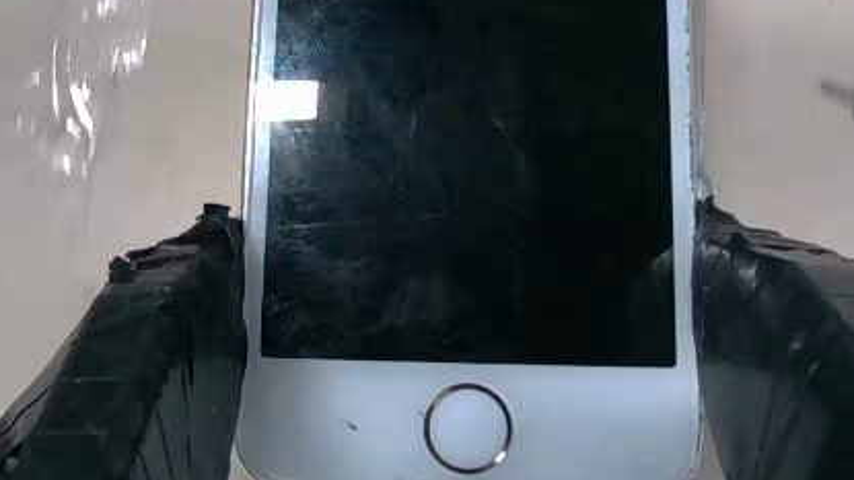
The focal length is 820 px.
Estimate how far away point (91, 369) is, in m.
0.067
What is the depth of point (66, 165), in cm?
11.3
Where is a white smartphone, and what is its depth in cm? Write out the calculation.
Position in the image: (472, 95)
Endpoints: (250, 97), (692, 97)
Span in the image = 692 − 250 = 442 px
Physical span ≈ 5.6 cm
Depth = focal length × physical span / span in the image = 820 × 5.6 / 442 = 10.4 cm
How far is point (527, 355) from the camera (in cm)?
9.6
